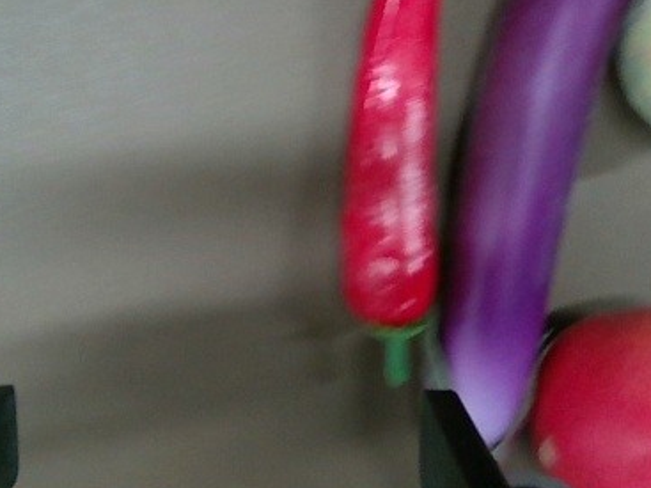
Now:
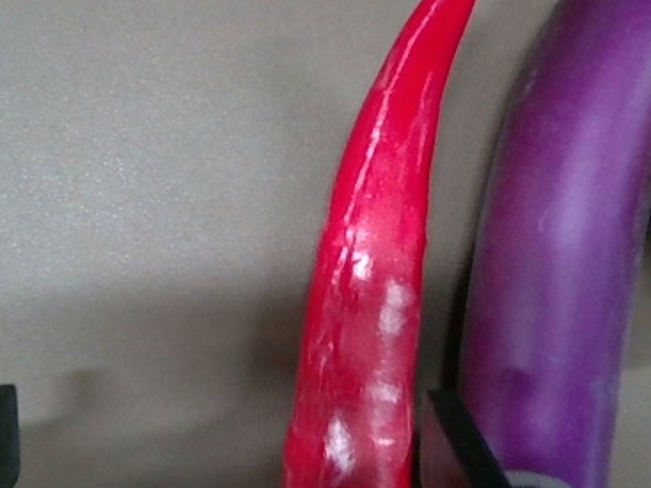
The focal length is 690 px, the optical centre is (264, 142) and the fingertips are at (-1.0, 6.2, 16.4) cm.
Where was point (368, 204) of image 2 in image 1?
[390, 50]
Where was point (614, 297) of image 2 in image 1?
[573, 142]
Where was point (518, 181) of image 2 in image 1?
[512, 58]
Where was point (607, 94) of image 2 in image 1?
out of view
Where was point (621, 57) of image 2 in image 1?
out of view
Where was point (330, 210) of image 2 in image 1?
[361, 56]
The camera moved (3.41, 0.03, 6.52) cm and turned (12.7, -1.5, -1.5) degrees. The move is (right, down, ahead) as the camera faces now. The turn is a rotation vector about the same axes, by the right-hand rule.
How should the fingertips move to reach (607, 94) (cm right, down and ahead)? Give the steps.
Same point in image 1: out of view, so can't triangulate
Depth ≈ 16.5 cm
Right of the camera = (x - centre x) × depth / focal length = (607 - 264) × 16.5 / 690 = 8.2 cm
Down from the camera = (y - centre y) × depth / focal length = (94 - 142) × 16.5 / 690 = -1.1 cm
Offset = (right, down, depth) - fingertips = (8.2, -1.1, 16.5) - (-1.0, 6.2, 16.4) = (9.2, -7.3, 0.1) cm
Between the fingers? no
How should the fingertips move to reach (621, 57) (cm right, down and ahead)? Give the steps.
Same point in image 1: out of view, so can't triangulate
Depth ≈ 16.6 cm
Right of the camera = (x - centre x) × depth / focal length = (621 - 264) × 16.6 / 690 = 8.6 cm
Down from the camera = (y - centre y) × depth / focal length = (57 - 142) × 16.6 / 690 = -2.0 cm
Offset = (right, down, depth) - fingertips = (8.6, -2.0, 16.6) - (-1.0, 6.2, 16.4) = (9.6, -8.2, 0.2) cm
Between the fingers? no
